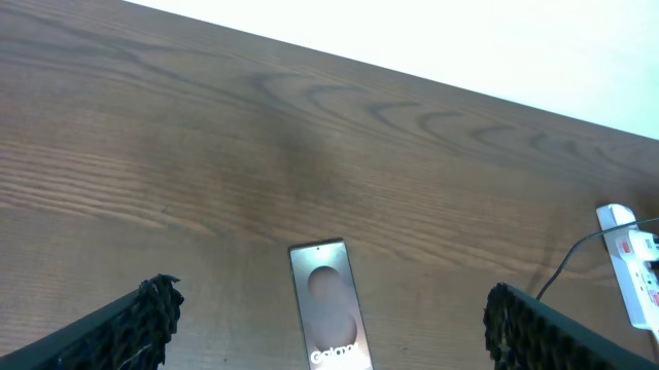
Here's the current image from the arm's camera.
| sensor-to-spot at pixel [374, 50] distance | 58.1 cm |
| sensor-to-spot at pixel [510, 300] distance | 8.8 cm |
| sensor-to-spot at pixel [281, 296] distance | 40.8 cm |
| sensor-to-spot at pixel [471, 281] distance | 48.4 cm |
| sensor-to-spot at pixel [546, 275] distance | 52.3 cm |
